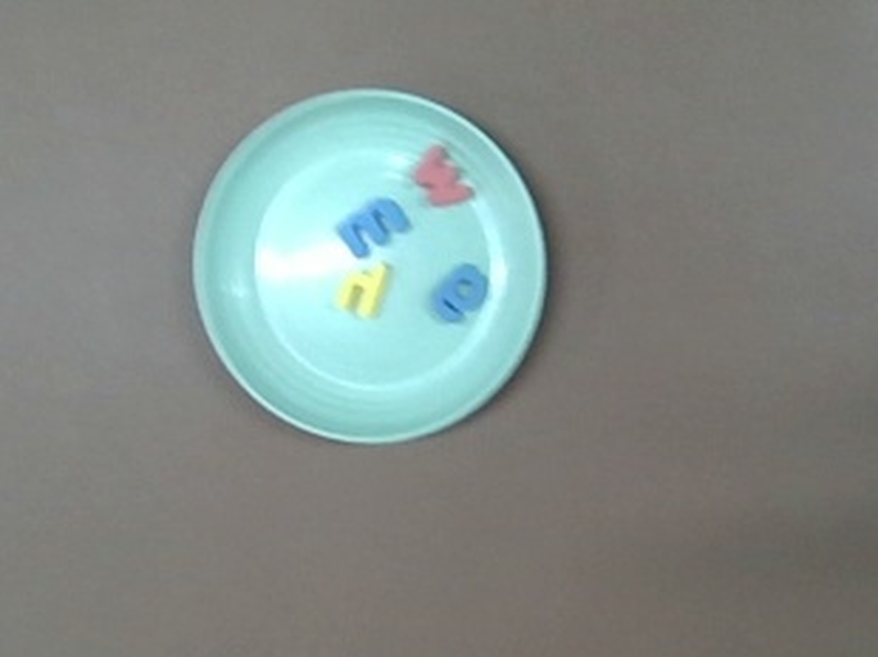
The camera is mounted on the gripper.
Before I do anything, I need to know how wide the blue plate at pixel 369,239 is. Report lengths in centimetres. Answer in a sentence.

Edge to edge, the blue plate at pixel 369,239 spans 20 centimetres.

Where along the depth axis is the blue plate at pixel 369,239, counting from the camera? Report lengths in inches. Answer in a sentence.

The z-distance from the camera to the blue plate at pixel 369,239 is 25 inches.

